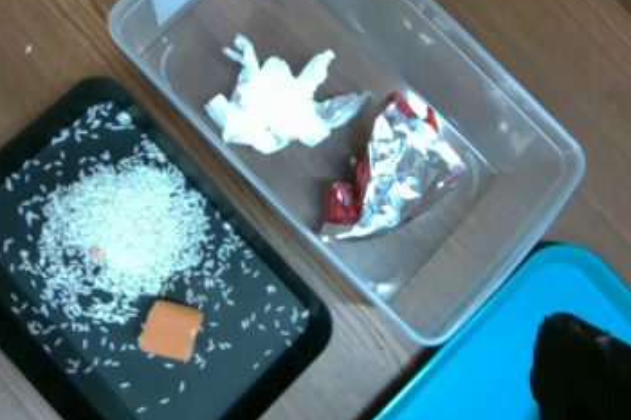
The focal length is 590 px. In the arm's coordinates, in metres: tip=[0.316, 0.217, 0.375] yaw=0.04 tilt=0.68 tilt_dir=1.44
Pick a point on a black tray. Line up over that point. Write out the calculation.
Black tray: pixel (202, 397)
Spot straight below the gripper: (190, 268)
Offset right in the image ~ 0.012 m
Offset up in the image ~ -0.097 m
Image right, in the arm's axes = (cos(yaw), sin(yaw)) = (cos(0.04), sin(0.04)) = (0.999, 0.040)
Image up, in the arm's axes = (-sin(yaw), cos(yaw)) = (-0.040, 0.999)
Move = offset right * image right + offset up * image up = 0.012 * (0.999, 0.040) + (-0.097) * (-0.040, 0.999) = (0.016, -0.096) m
New position = tip + move = (0.316, 0.217) + (0.016, -0.096) = (0.332, 0.121) m
Distance to move = sqrt(0.016**2 + (-0.096)**2) = 0.097 m
Lined up to begin with (within 0.02 m)? 0.097 >= 0.02, so no
